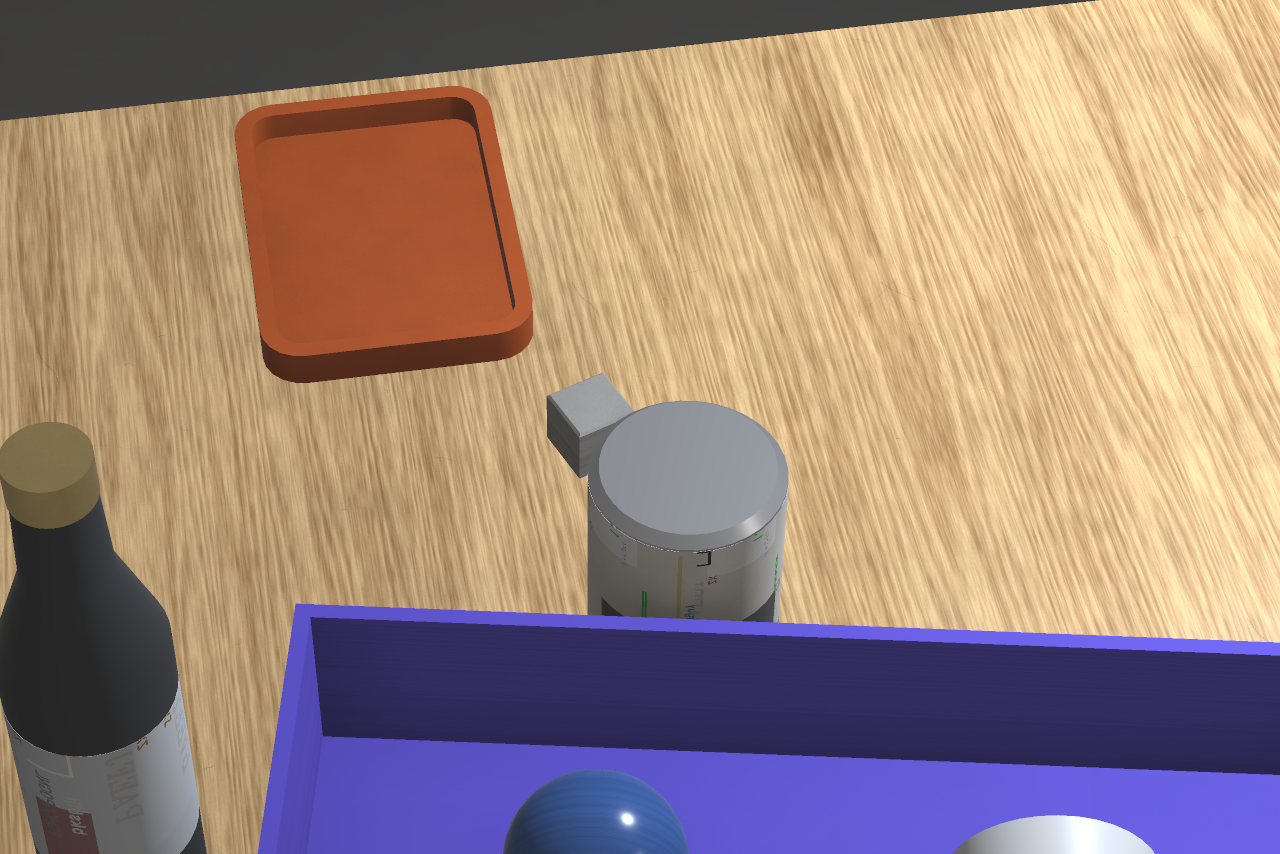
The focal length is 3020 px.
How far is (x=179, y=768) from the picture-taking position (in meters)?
1.048

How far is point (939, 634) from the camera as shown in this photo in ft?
3.610

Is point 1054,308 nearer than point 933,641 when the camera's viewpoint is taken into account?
No

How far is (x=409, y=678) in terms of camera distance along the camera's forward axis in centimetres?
112.6

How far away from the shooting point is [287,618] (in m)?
1.199

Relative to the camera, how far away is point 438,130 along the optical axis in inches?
54.82

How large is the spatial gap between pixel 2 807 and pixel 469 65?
5.177ft

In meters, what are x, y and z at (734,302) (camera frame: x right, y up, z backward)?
(0.041, 0.054, -1.323)

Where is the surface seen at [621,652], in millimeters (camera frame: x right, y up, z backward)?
(-7, -83, -1110)

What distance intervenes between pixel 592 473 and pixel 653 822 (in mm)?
134

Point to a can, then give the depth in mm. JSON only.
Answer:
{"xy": [686, 516], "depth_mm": 1092}

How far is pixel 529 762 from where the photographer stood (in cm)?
114.8

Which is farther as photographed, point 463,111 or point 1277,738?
point 463,111

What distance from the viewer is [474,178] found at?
137.1cm

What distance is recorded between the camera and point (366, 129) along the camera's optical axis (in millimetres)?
1392

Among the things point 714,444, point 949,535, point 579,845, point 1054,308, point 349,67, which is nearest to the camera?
point 579,845

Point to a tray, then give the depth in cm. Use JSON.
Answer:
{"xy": [381, 235], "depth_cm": 134.4}

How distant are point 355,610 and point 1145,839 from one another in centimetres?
30.6

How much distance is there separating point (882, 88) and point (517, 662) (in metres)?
0.423
